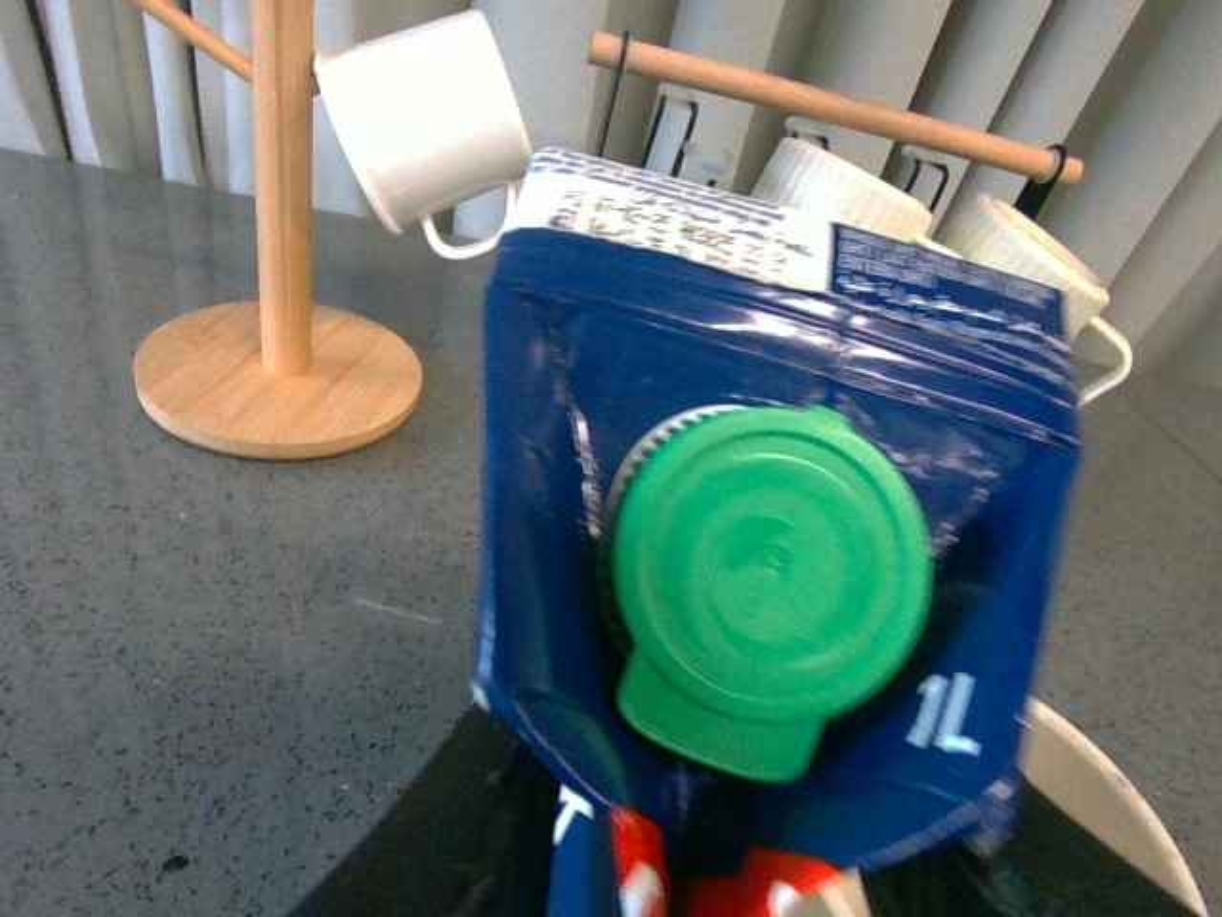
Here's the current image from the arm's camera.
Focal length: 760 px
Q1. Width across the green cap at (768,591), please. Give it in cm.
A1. The green cap at (768,591): about 2.9 centimeters.

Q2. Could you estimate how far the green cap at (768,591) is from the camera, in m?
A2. Looks like 0.070 meters.

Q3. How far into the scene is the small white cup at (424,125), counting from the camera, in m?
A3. Looks like 0.284 meters.

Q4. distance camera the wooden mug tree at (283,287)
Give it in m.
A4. That's 0.334 meters.

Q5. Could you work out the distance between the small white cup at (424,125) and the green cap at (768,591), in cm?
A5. My estimate is 27.0 centimeters.

